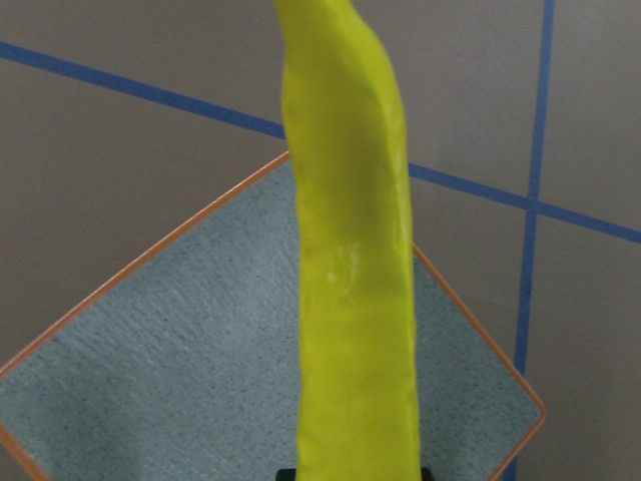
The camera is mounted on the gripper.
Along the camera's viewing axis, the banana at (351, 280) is 13.5 centimeters out.
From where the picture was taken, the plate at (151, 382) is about 23.0 centimeters away.
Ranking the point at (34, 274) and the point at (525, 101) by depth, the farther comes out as the point at (525, 101).
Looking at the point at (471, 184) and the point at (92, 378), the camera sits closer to the point at (92, 378).
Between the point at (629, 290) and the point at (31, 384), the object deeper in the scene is the point at (629, 290).
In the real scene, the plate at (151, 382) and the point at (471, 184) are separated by 27.1 centimeters, point to point.
